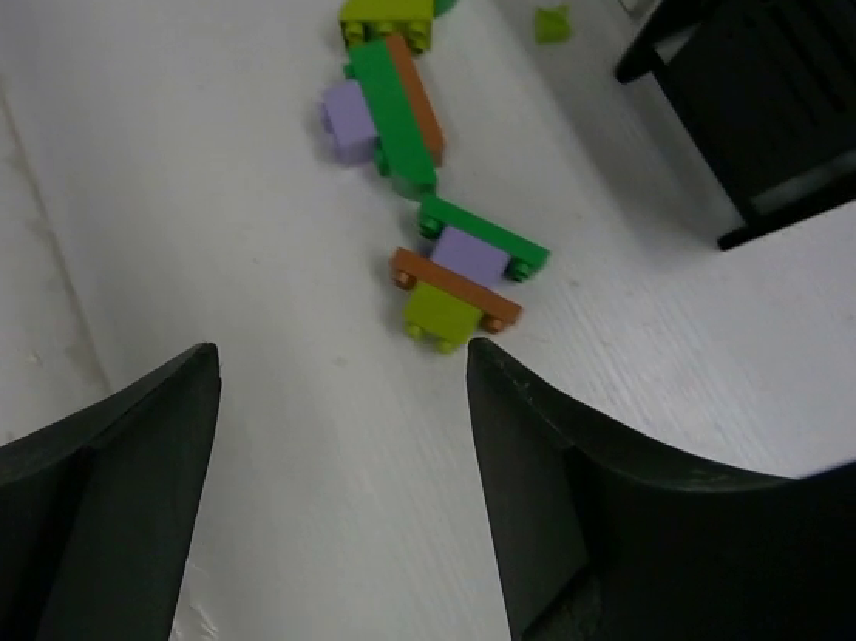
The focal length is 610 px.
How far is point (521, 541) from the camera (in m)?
0.100
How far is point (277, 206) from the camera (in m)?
0.323
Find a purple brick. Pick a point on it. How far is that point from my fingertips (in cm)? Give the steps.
Where the fingertips would meet: at (343, 353), depth: about 14.9 cm
Purple brick: at (462, 254), depth: about 27.9 cm
Ahead = object depth - fingertip depth = 27.9 - 14.9 = 13.0 cm
Right of the fingertips: about 5.0 cm
Down from the fingertips: about -2.9 cm
Distance = sqrt(ahead^2 + right^2 + down^2) = sqrt(13.0^2 + 5.0^2 + (-2.9)^2) = 14.2 cm
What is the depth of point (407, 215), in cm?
31.6
